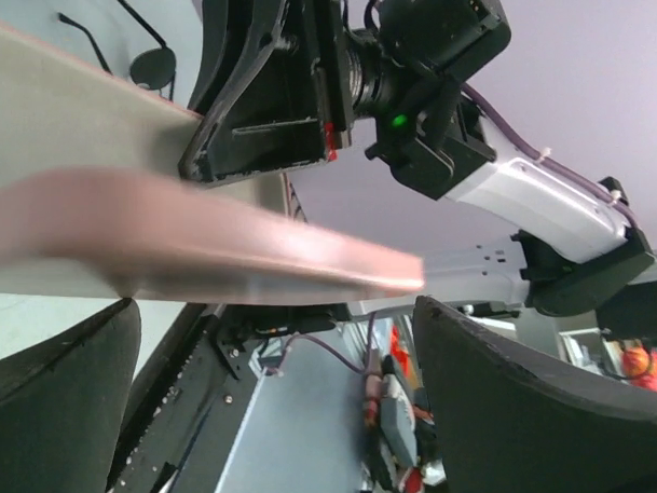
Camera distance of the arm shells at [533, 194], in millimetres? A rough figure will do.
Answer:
Approximately 391 millimetres
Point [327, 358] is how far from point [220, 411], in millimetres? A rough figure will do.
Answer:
Approximately 363 millimetres
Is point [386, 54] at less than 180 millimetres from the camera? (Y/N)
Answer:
N
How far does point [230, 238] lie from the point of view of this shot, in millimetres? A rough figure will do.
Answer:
Approximately 97 millimetres
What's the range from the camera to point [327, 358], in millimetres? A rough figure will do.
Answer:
Approximately 853 millimetres
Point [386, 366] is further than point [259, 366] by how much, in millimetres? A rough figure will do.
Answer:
Approximately 432 millimetres
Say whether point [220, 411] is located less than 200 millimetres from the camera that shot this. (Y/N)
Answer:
N
